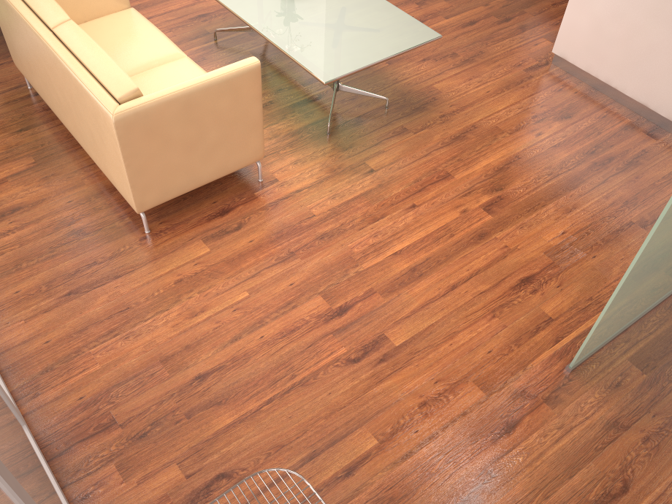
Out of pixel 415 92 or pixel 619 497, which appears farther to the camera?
pixel 415 92

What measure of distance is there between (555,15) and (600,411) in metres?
3.84

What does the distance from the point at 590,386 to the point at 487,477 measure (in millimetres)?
755

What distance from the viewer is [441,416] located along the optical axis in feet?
9.79

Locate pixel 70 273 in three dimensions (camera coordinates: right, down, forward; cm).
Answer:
(-144, 12, 348)

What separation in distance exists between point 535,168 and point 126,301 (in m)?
2.68

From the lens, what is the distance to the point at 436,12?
5.64 m

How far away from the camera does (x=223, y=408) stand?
295 centimetres

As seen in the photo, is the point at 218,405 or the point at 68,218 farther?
the point at 68,218

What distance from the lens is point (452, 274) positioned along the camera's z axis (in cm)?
361

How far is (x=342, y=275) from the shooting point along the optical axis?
3.56 meters

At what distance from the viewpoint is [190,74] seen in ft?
13.4

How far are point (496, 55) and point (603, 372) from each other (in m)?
2.91

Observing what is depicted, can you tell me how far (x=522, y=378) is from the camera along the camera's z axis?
10.4ft

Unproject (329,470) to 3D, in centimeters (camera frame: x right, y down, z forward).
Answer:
(-3, 96, 277)

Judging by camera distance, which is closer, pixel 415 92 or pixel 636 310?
pixel 636 310

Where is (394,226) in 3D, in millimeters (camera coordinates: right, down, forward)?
(342, -146, 3847)

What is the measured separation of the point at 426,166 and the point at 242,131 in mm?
1232

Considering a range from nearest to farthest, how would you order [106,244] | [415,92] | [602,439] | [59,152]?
[602,439] < [106,244] < [59,152] < [415,92]

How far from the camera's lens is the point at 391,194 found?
4.04 m

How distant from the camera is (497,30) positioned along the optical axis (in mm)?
5477

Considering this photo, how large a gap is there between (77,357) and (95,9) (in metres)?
2.59

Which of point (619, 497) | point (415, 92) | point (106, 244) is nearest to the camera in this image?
point (619, 497)
